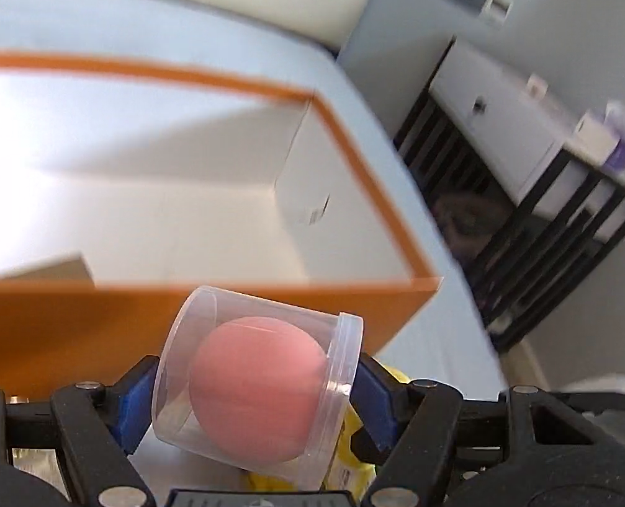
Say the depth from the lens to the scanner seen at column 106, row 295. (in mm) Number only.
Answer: not in this picture
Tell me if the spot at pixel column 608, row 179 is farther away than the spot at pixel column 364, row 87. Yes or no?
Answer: no
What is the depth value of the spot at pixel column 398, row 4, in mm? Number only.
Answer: 956
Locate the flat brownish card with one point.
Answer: column 51, row 269
